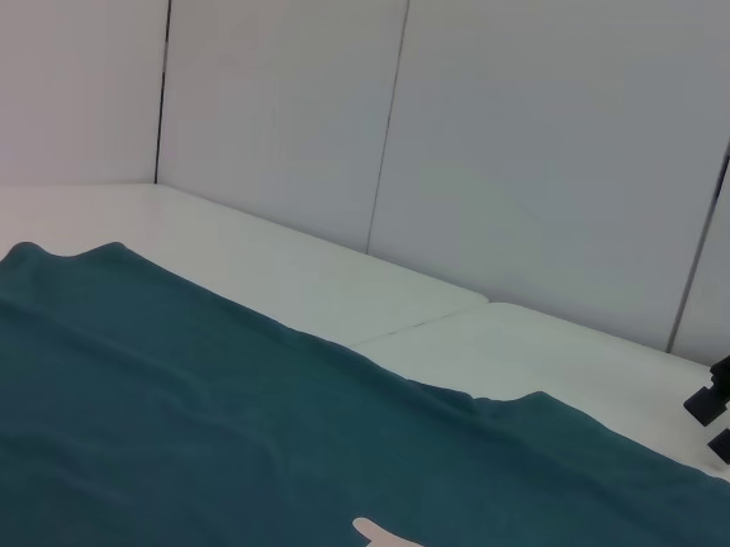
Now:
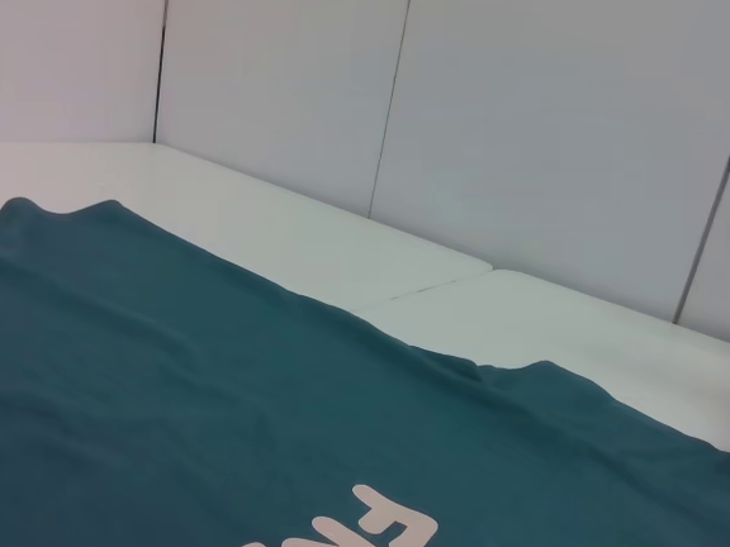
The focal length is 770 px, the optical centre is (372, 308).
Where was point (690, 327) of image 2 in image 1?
[683, 356]
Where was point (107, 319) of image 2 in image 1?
[112, 360]
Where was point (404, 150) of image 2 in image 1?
[400, 187]
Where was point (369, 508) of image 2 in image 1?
[369, 540]
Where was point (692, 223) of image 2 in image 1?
[681, 254]
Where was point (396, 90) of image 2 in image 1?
[390, 130]
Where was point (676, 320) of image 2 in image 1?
[669, 349]
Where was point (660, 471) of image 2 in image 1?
[653, 499]
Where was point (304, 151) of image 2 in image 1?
[302, 190]
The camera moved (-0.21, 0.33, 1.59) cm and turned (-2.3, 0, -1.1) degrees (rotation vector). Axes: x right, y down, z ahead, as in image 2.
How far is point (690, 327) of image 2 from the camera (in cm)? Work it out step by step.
Same point in image 1: (683, 356)
Lens distortion: small
Corrected for the turn = (683, 356) rotated by (2.3, 0, 1.1) degrees = (682, 331)
Parallax in x = 682 - 690 = -8 px, too small to triangulate
Depth by eye: about 77.3 cm
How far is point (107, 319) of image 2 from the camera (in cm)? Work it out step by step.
Same point in image 1: (112, 360)
Lens distortion: small
Corrected for the turn = (112, 360) rotated by (2.3, 0, 1.1) degrees = (112, 324)
Parallax in x = 112 - 107 = 5 px, too small to triangulate
Depth by eye: about 50.3 cm
